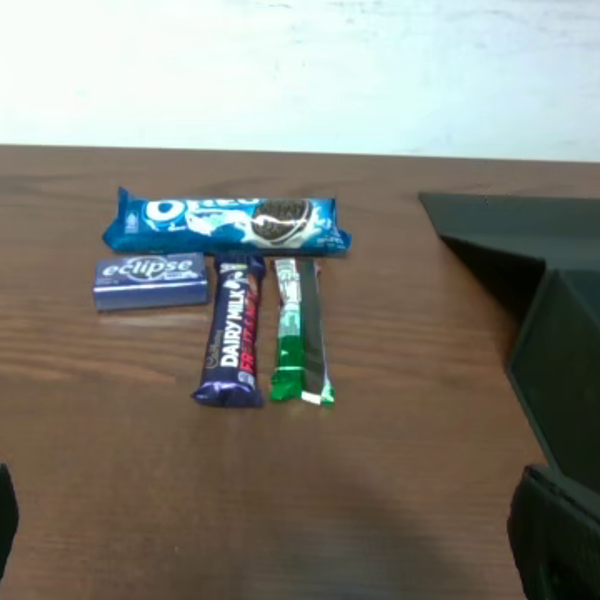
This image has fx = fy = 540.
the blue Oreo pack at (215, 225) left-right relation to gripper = Left
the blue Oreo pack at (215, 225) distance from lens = 16.2 inches
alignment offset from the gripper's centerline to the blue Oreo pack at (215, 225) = 1.3 inches to the left / 2.2 inches down
